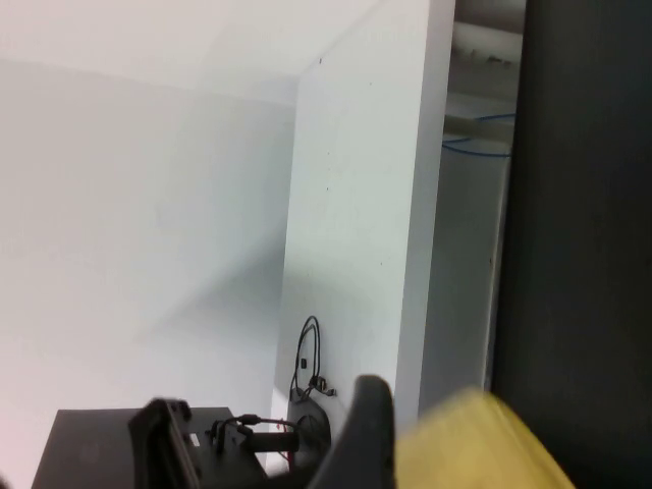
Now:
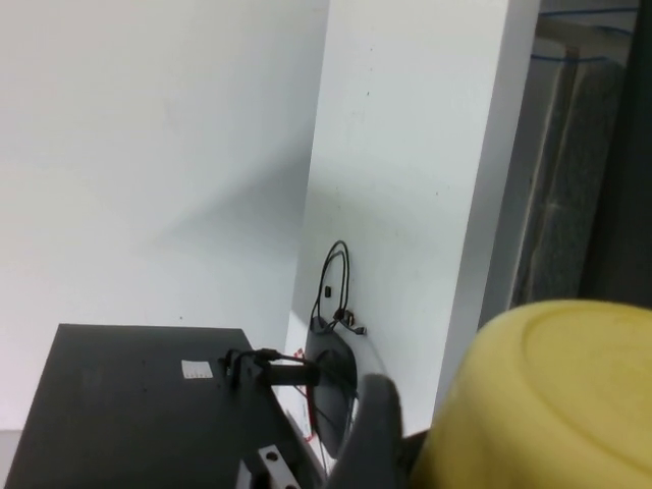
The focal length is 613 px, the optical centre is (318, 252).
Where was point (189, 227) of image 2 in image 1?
[178, 318]
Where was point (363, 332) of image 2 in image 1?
[333, 393]
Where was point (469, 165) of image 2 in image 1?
[401, 237]
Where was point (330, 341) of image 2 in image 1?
[307, 407]
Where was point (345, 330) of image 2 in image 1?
[319, 395]
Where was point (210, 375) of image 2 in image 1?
[197, 444]
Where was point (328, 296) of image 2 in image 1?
[304, 367]
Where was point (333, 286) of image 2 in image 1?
[308, 357]
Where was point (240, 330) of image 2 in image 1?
[227, 408]
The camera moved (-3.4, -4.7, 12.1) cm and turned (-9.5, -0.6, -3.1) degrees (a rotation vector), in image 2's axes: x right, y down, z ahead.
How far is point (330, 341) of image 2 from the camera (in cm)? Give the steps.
Match in image 1: (307, 407)
Lens distortion: small
Corrected for the turn = (307, 407) rotated by (9.5, 0.6, 3.1) degrees = (308, 302)
Shift in y = 302 − 341 = -39 px
Pixels from centre = 302 − 252 = 50 px
Depth = (focal length × move down − pixels from centre × move ahead) ÷ shift = (613 × (-4.7) − 50 × 12.1) ÷ (-39) = (-2881.1 − 605) ÷ (-39) = -3486.1 ÷ (-39) = 89.4 cm
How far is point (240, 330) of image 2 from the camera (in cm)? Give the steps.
Match in image 1: (227, 408)
Lens distortion: small
Corrected for the turn = (227, 408) rotated by (9.5, 0.6, 3.1) degrees = (231, 298)
Shift in y = 298 − 330 = -32 px
Pixels from centre = 298 − 252 = 46 px
Depth = (focal length × move down − pixels from centre × move ahead) ÷ shift = (613 × (-4.7) − 46 × 12.1) ÷ (-32) = (-2881.1 − 556.6) ÷ (-32) = -3437.7 ÷ (-32) = 107.4 cm
